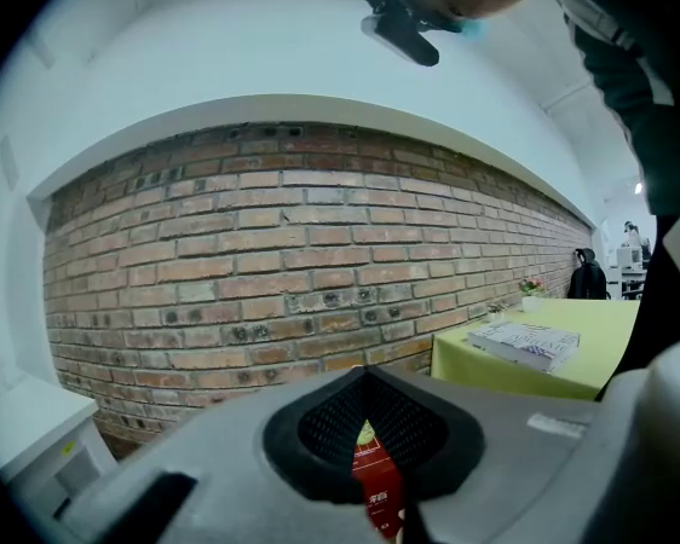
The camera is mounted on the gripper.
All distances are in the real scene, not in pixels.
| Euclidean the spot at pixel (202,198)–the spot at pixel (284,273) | 31.4 cm. |
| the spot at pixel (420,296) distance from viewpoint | 52.8 cm. |
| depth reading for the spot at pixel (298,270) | 46.7 cm. |
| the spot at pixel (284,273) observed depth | 45.9 cm. |
